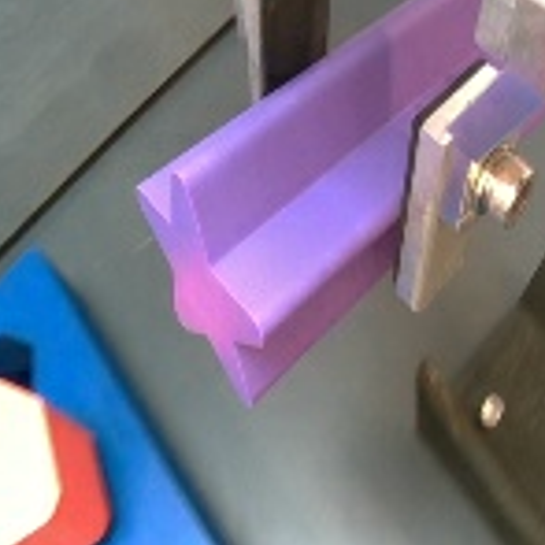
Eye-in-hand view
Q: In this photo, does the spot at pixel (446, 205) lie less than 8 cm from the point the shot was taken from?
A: No.
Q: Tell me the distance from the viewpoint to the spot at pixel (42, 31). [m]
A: 0.386 m.
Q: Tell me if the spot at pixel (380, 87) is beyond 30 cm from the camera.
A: No.
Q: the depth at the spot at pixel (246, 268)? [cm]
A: 11.7 cm.
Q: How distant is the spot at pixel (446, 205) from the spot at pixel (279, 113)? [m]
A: 0.037 m.
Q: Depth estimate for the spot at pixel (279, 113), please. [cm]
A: 12.1 cm.
